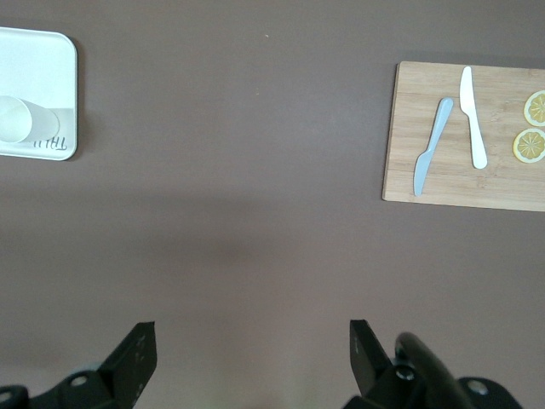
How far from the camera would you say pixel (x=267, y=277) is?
63.3 centimeters.
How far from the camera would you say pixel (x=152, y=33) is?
57.3 centimeters.
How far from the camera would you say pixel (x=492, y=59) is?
56.4 centimeters.
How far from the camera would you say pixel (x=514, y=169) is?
57.8 centimeters.
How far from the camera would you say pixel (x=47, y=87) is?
58.8 centimeters.
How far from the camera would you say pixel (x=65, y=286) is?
64.8 centimeters.
